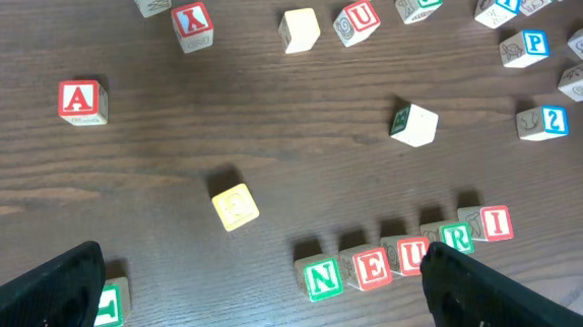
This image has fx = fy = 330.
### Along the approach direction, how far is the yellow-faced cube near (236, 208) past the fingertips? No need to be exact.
Approx. 148 mm.

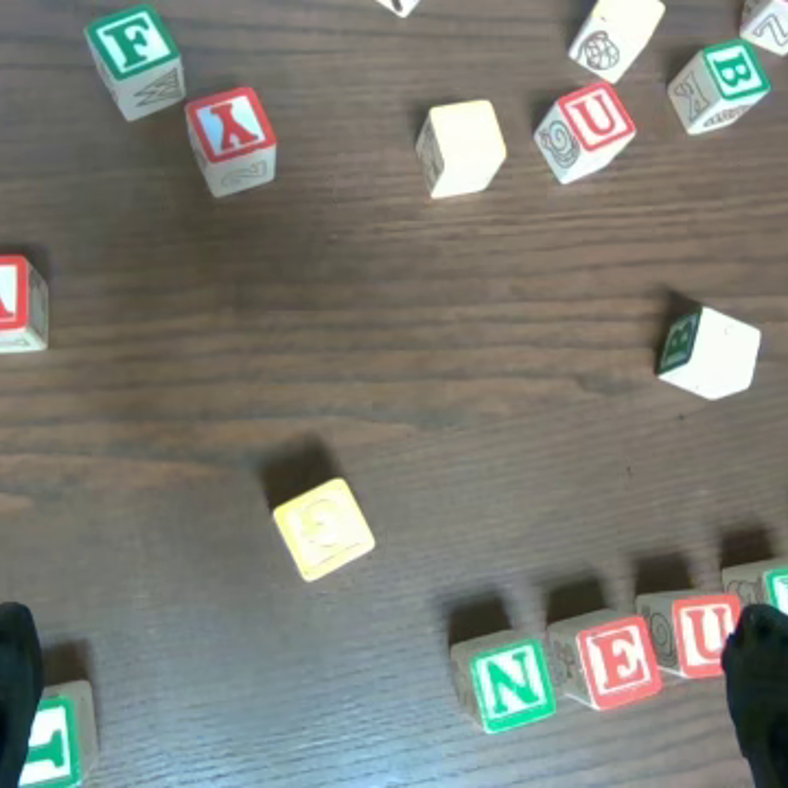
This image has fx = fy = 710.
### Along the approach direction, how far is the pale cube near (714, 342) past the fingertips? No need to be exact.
Approx. 222 mm.

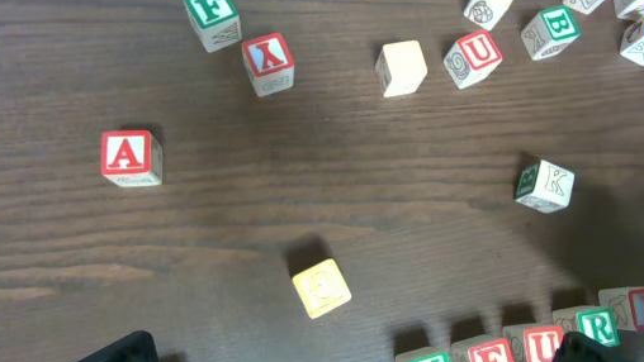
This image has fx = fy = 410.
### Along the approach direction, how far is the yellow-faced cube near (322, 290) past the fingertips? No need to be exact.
Approx. 148 mm.

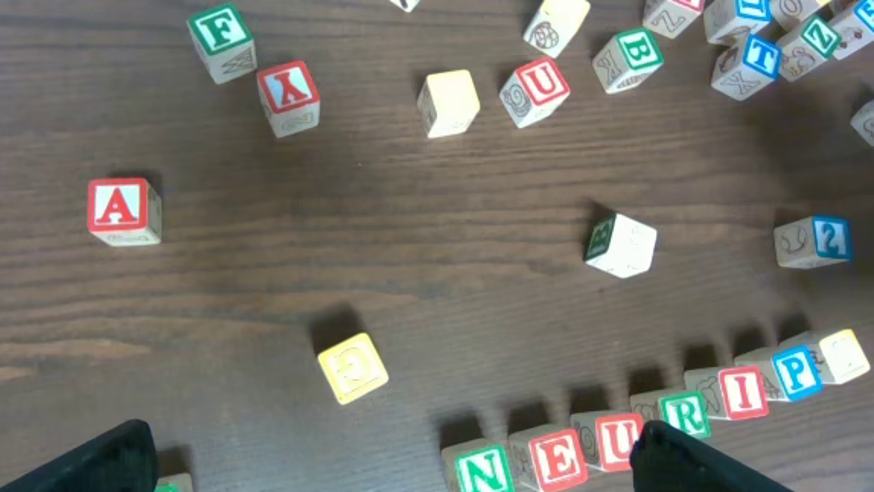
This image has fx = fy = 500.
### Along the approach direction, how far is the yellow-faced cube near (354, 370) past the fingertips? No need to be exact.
Approx. 149 mm.

